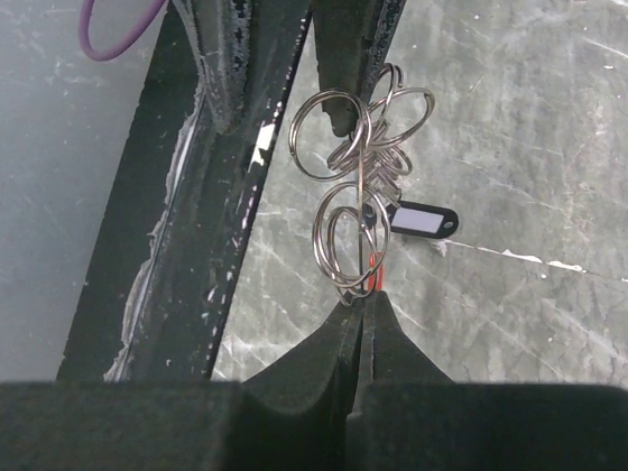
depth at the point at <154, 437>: 3 centimeters
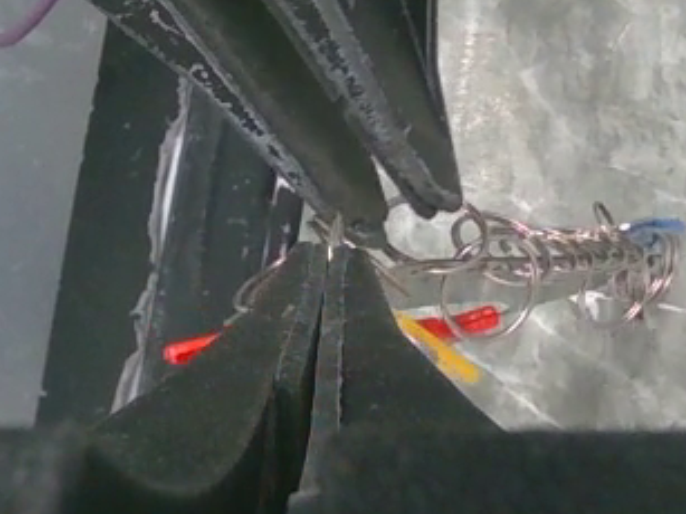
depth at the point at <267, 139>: 16 centimeters
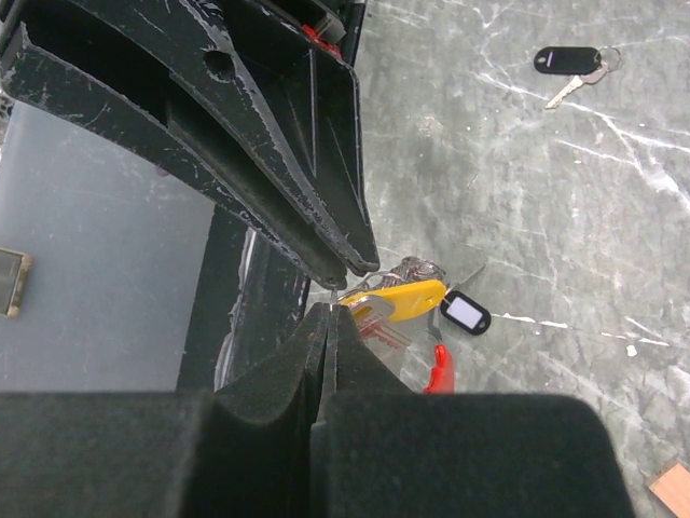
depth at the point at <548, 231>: 35 centimeters
